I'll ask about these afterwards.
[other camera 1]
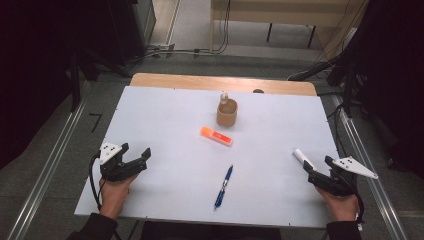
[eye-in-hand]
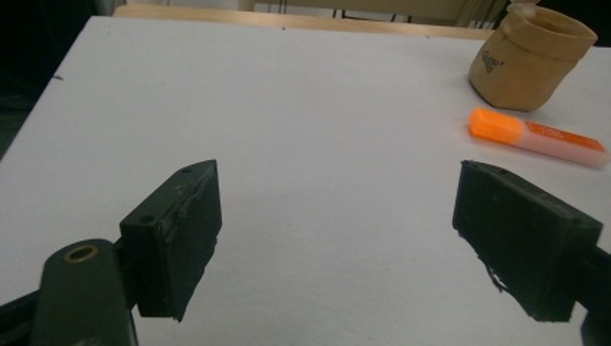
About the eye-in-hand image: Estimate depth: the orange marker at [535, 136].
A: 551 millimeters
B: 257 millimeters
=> B
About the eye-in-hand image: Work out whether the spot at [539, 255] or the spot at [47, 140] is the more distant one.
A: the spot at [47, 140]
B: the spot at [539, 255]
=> A
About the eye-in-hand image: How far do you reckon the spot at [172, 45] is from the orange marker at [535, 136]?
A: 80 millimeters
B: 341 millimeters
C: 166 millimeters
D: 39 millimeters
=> B
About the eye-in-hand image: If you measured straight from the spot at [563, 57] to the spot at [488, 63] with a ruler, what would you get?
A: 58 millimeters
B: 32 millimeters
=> A
